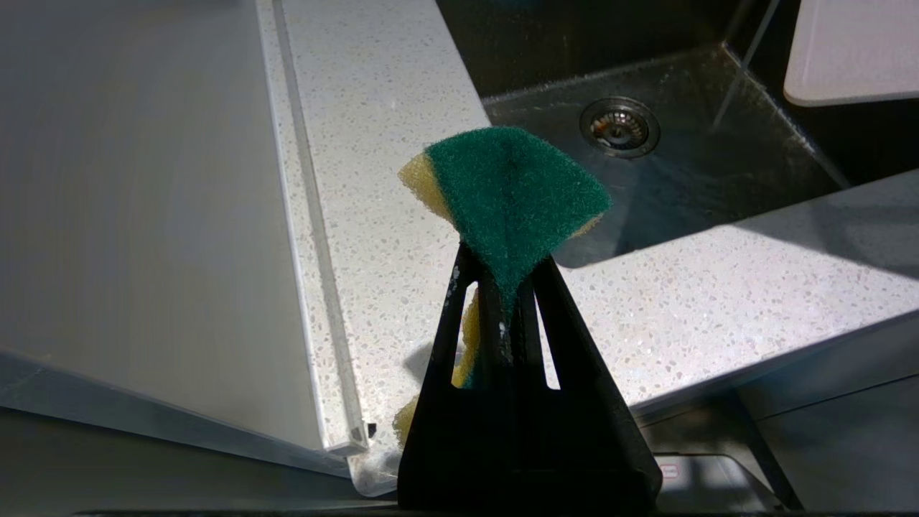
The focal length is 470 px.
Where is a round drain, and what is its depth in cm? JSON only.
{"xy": [620, 130], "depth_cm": 68.7}
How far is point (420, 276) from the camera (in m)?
0.33
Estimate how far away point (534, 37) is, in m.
0.65
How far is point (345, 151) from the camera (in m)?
0.39
